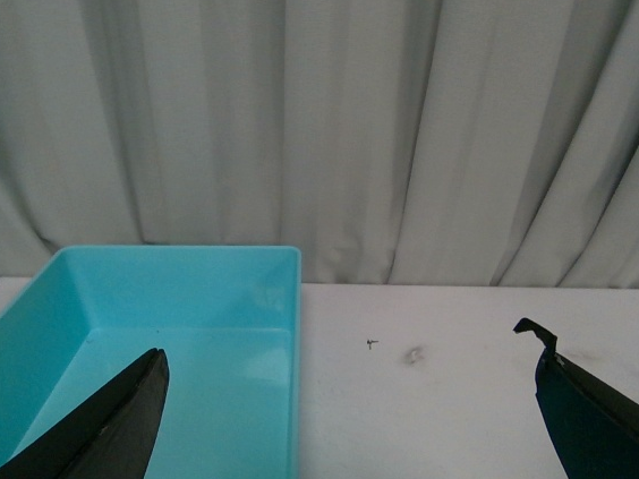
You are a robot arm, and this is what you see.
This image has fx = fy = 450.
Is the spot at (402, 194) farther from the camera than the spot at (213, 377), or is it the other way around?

the spot at (402, 194)

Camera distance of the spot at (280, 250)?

17.5 inches

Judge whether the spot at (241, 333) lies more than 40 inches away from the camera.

no

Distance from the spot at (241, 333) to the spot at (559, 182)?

14.6 inches

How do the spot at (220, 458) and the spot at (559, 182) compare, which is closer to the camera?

the spot at (220, 458)

